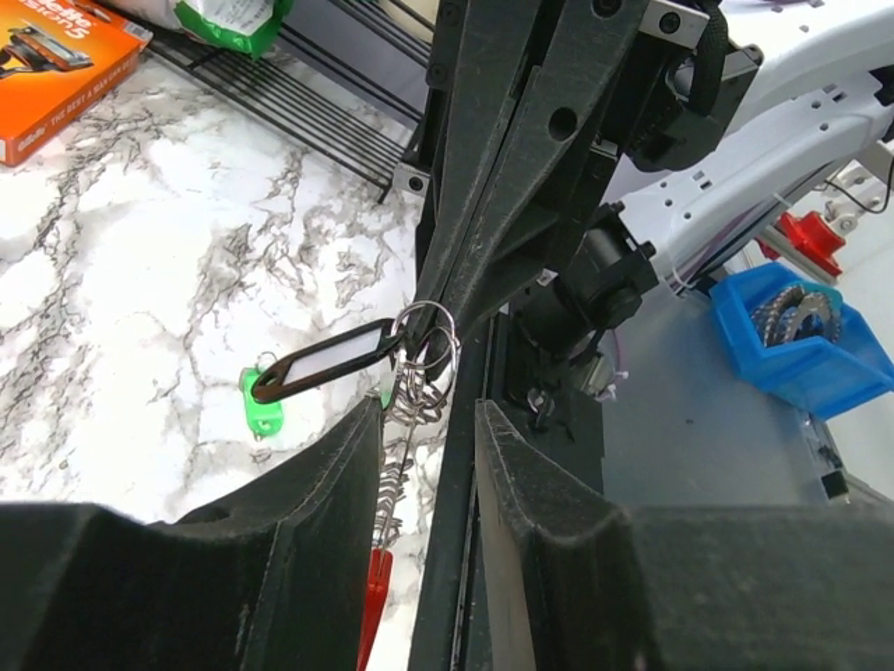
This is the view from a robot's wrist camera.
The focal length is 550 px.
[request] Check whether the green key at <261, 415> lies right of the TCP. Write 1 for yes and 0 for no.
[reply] 0
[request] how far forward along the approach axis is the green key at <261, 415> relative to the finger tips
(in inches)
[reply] 4.3 inches
